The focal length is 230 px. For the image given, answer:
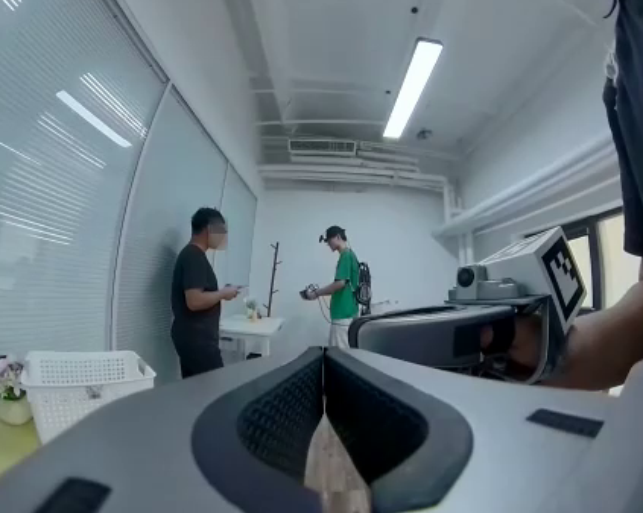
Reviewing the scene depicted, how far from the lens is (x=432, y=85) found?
6.613ft

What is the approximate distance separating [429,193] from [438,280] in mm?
1406

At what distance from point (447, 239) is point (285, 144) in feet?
9.653

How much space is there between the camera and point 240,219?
2700 mm

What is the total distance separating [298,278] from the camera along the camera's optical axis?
3.266m

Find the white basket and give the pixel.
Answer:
[87,381]

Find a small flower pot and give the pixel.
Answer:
(11, 399)

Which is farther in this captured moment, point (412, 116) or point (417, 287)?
point (417, 287)

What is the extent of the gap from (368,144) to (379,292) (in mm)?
2124

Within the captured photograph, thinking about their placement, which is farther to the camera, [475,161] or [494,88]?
[475,161]

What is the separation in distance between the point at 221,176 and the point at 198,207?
0.525 metres

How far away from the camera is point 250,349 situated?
3.030 meters

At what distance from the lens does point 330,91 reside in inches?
87.57

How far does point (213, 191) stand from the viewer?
196.2 cm

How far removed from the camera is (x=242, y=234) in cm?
279.3

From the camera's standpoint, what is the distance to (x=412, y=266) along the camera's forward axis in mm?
3301

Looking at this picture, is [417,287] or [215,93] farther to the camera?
[417,287]

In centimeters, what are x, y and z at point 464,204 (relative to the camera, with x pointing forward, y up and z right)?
(301.9, 75.0, 212.7)

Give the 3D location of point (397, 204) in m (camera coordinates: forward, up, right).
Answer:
(3.431, 0.816, 1.199)
